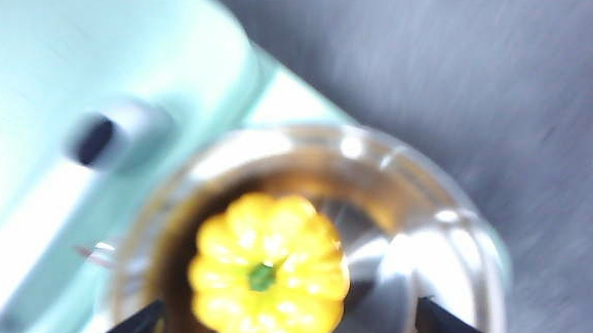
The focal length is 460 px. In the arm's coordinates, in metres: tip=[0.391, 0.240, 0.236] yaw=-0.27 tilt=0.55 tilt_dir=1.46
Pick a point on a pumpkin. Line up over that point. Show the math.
Pumpkin: at (268, 286)
Spot straight below the gripper: (307, 302)
Error right in the image ≈ -0.018 m
Error up in the image ≈ 0.006 m
Image right, in the arm's axes = (cos(yaw), sin(yaw)) = (cos(-0.27), sin(-0.27)) = (0.964, -0.267)
Image up, in the arm's axes = (-sin(yaw), cos(yaw)) = (0.267, 0.964)
Move = error right × image right + error up × image up = -0.018 × (0.964, -0.267) + 0.006 × (0.267, 0.964) = (-0.016, 0.011) m
New position = tip + move = (0.391, 0.240) + (-0.016, 0.011) = (0.375, 0.251) m
Length of the move = √((-0.016)² + 0.011²) = 0.019 m
Lined up to begin with (within 0.02 m)? 0.019 < 0.02, so yes
